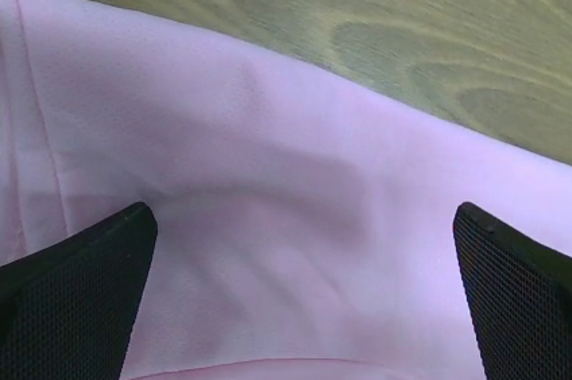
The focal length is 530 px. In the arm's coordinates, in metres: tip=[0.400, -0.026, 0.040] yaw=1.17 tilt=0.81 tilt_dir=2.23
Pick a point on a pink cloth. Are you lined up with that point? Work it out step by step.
Pink cloth: at (302, 337)
Where the gripper would land if lowered straight down: (277, 199)
Error right in the picture ≈ 0.008 m
Error up in the picture ≈ -0.051 m
Picture right, in the arm's axes = (cos(yaw), sin(yaw)) = (cos(1.17), sin(1.17)) = (0.390, 0.921)
Picture up, in the arm's axes = (-sin(yaw), cos(yaw)) = (-0.921, 0.390)
Move = error right * picture right + error up * picture up = 0.008 * (0.390, 0.921) + (-0.051) * (-0.921, 0.390) = (0.050, -0.013) m
New position = tip + move = (0.400, -0.026) + (0.050, -0.013) = (0.450, -0.039) m
Distance to move = sqrt(0.050^2 + (-0.013)^2) = 0.052 m
Lined up (within 0.02 m)? 0.052 >= 0.02, so no
